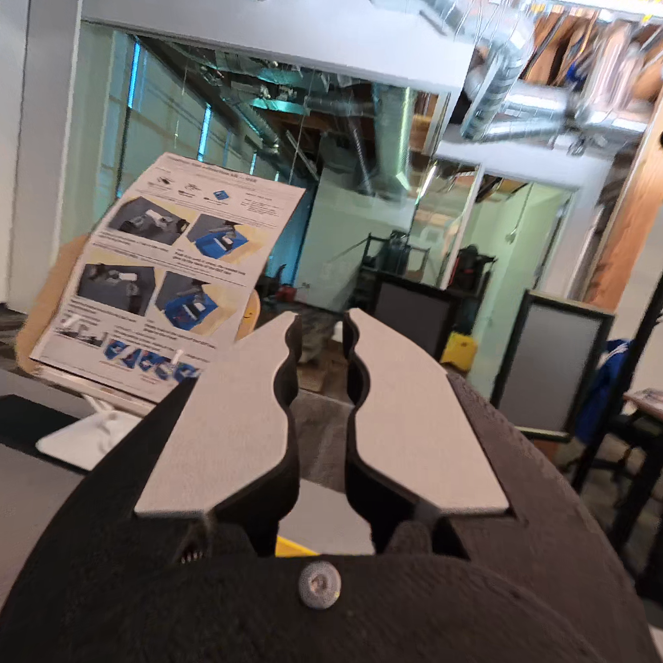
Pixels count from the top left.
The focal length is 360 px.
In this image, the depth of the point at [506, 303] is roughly 178.4 inches.
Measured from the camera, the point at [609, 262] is 96.7 inches away.
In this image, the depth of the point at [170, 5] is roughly 103.1 inches.
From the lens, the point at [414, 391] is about 3.6 inches away.
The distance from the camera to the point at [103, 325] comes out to 20.9 inches.
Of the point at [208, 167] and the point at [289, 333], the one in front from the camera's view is the point at [289, 333].
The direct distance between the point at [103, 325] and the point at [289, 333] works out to 21.0 inches.
